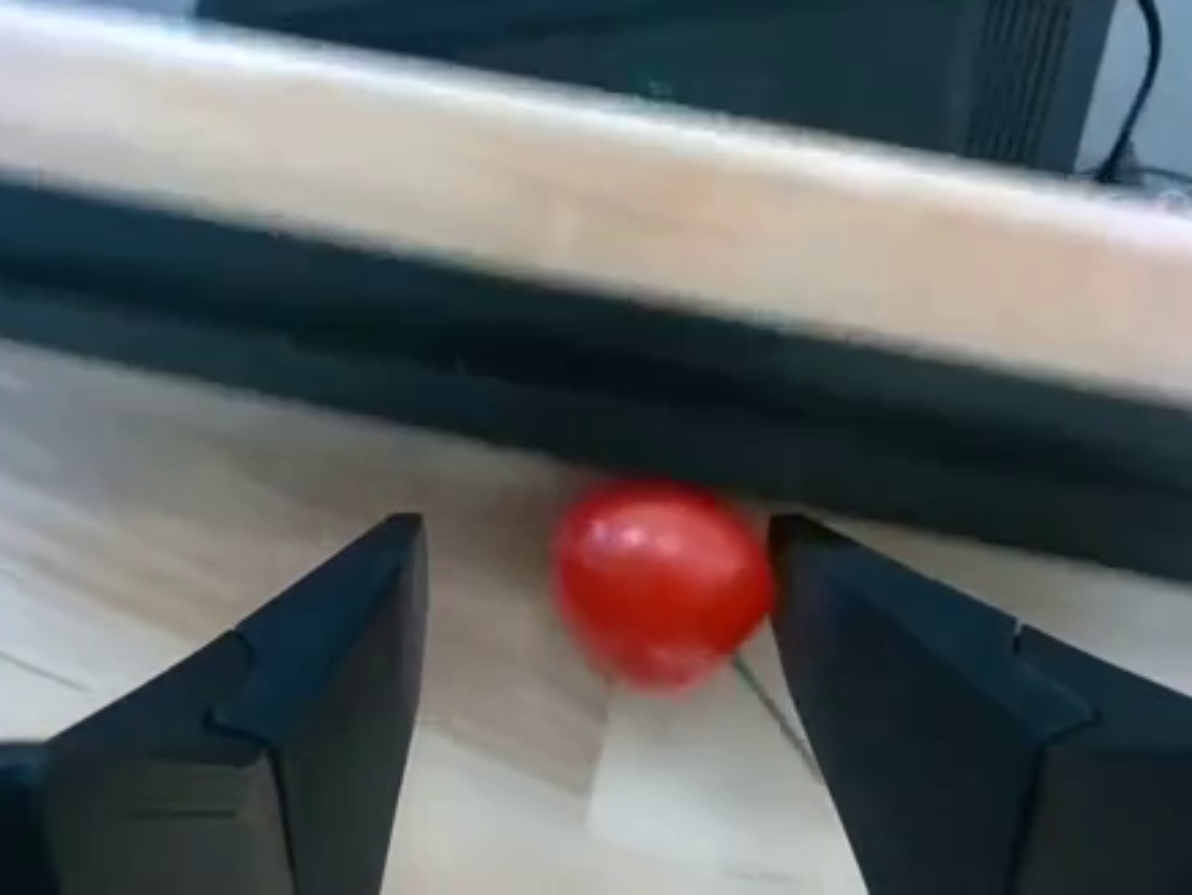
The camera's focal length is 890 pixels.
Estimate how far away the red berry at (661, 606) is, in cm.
10.7
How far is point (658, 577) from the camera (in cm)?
10.3
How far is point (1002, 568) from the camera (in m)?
0.12
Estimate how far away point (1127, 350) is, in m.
0.11
